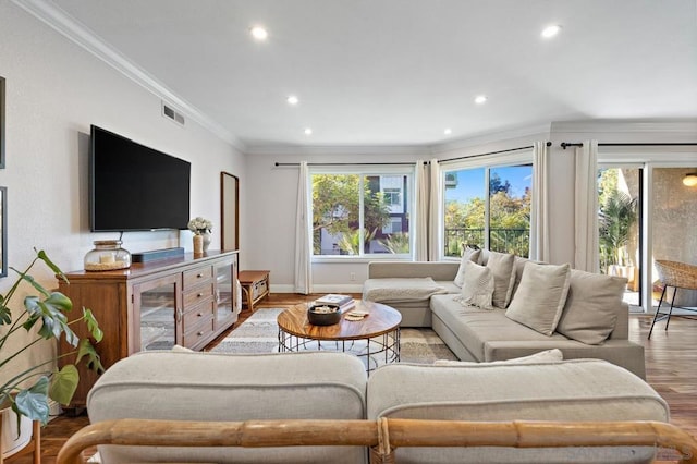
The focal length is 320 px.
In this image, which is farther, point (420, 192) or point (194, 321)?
point (420, 192)

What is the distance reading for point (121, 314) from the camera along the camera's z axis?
1.97m

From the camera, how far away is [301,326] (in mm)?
2275

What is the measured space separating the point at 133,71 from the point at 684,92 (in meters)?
5.12

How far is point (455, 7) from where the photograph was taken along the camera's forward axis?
1.91 metres

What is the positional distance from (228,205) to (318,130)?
173 centimetres

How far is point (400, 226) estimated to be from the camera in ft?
18.2

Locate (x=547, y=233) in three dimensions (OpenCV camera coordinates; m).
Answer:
(2.56, 0.02, 4.11)

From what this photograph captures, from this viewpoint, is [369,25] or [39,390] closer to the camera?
[39,390]

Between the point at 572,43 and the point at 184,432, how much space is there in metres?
3.09

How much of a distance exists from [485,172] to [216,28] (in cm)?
408

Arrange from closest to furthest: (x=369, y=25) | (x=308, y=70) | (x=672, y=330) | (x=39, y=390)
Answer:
(x=39, y=390) < (x=369, y=25) < (x=308, y=70) < (x=672, y=330)

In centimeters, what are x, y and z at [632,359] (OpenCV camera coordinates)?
(174, 78, 195)

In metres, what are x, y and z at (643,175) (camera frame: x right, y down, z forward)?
(3.92, -0.75, 4.24)

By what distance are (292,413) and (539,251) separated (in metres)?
4.35

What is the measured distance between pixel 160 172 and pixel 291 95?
1.45 m

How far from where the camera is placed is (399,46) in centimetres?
233

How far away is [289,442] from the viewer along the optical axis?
1.82 feet

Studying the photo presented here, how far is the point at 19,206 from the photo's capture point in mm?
1816

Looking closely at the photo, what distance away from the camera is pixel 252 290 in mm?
4340

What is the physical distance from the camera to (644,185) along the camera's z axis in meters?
4.21

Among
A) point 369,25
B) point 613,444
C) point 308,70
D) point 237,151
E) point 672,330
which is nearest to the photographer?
point 613,444
